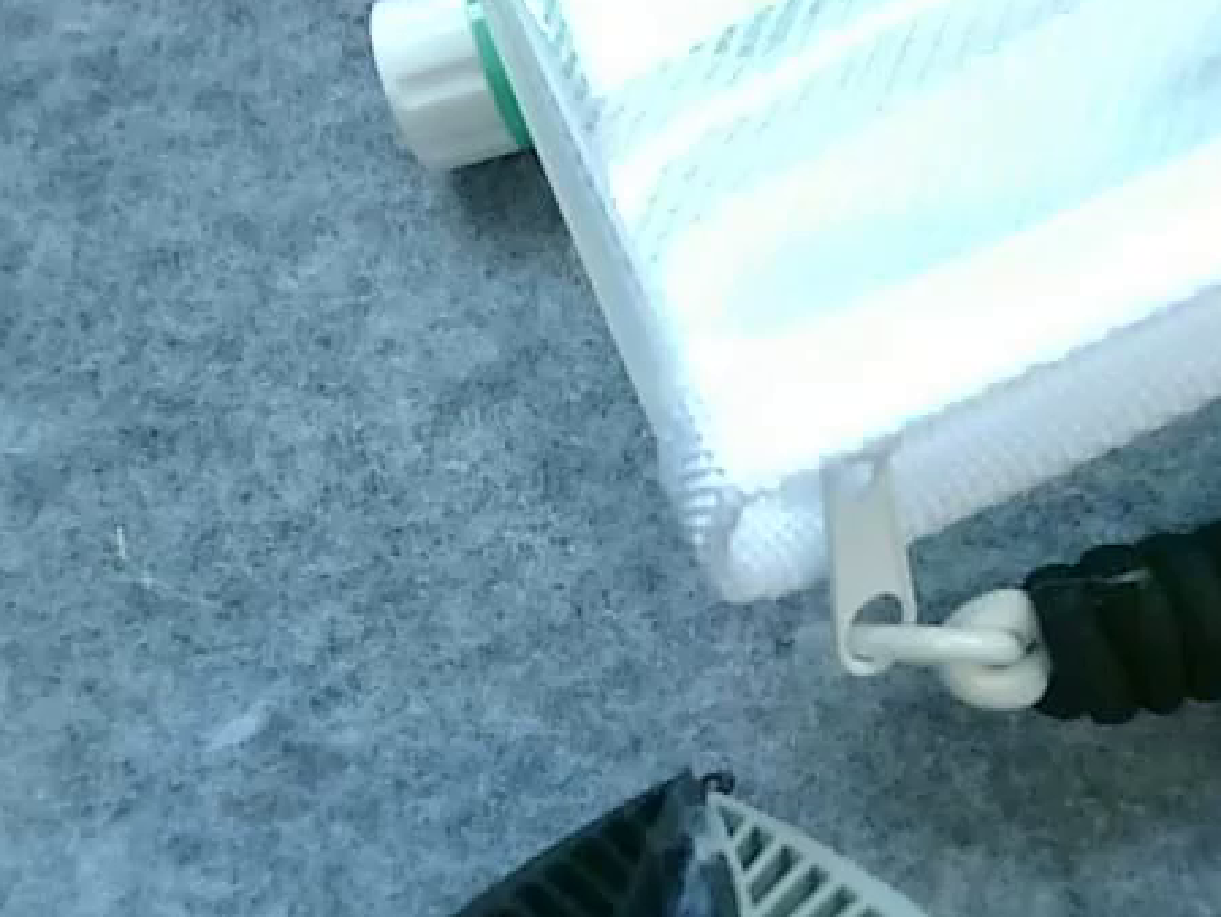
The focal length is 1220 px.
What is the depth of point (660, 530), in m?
0.143
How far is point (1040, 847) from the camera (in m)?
0.131
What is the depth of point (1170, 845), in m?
0.128
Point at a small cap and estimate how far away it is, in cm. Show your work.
Position in the image: (435, 77)
Opposite edges: (386, 96), (484, 62)
Size in pixels = √((484 - 386)² + (96 - 62)²) = 104 px
True size ≈ 1.2 cm
Distance = focal length · true size / size in pixels = 1220 · 1.2 / 104 = 14.1 cm
